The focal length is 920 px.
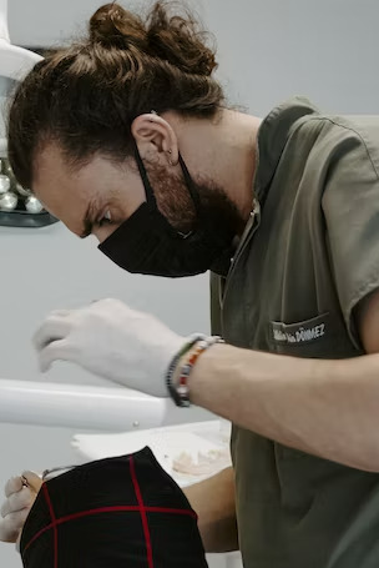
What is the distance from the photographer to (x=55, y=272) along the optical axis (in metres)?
3.01

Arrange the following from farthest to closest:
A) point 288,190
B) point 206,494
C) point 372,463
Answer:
1. point 206,494
2. point 288,190
3. point 372,463

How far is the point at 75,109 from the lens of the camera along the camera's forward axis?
45.9 inches

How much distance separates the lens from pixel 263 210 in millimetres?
1102

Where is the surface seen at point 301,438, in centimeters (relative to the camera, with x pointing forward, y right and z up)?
(88, 11, -15)

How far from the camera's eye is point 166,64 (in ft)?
3.90

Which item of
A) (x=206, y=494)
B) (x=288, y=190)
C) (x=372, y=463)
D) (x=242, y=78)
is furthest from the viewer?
(x=242, y=78)

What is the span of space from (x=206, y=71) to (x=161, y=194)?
0.18 m

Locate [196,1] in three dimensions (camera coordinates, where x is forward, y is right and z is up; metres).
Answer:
(3.01, 0.02, 0.90)

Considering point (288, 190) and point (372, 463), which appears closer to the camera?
point (372, 463)

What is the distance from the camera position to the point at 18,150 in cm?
121

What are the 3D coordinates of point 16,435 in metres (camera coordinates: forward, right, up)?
(3.02, -0.58, -0.50)

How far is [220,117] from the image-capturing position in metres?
1.19

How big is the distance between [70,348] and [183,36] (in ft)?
1.60

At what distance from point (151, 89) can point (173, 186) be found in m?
0.12

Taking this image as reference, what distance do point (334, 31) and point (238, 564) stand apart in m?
2.14

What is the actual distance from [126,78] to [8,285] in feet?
6.16

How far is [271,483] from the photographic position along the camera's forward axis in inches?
43.5

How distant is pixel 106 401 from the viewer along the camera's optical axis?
1.50 metres

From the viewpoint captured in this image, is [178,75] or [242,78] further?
[242,78]

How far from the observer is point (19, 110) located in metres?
1.21

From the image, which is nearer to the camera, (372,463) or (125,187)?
(372,463)

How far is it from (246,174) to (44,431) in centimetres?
208
